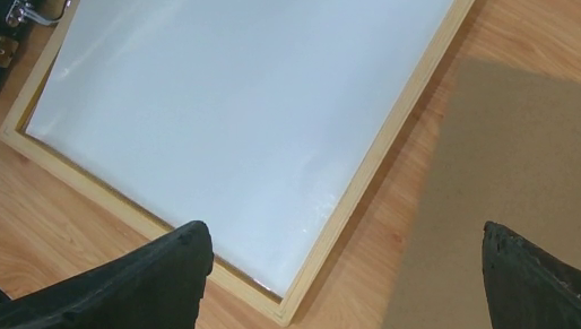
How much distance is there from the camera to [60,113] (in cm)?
50.4

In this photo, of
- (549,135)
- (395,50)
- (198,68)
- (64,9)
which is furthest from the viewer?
(64,9)

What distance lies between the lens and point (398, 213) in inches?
15.63

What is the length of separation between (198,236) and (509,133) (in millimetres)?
312

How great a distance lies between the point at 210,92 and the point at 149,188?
0.341 ft

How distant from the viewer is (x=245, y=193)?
436 millimetres

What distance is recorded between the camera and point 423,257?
38.5 cm

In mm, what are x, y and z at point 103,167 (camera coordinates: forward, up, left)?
(482, -4, 172)

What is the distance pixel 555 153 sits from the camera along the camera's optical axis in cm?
36.3

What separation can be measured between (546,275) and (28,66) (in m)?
0.546

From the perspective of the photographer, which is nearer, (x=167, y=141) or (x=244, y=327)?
(x=244, y=327)

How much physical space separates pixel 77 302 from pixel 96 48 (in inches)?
17.96

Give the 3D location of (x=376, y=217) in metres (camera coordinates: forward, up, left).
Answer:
(0.402, -0.045, -0.074)

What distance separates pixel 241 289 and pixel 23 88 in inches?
11.58

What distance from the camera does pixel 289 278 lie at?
41.1 centimetres

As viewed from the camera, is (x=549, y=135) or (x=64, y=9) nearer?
(x=549, y=135)

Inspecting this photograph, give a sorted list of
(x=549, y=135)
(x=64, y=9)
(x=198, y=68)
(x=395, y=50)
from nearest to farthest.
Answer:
(x=549, y=135), (x=395, y=50), (x=198, y=68), (x=64, y=9)

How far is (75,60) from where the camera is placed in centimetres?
50.6

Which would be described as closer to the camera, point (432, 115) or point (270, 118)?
point (432, 115)

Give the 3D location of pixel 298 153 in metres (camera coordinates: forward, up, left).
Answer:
(0.425, 0.010, -0.009)

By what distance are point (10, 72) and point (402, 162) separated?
402 mm

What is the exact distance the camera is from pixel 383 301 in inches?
15.49

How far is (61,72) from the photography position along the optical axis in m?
0.509
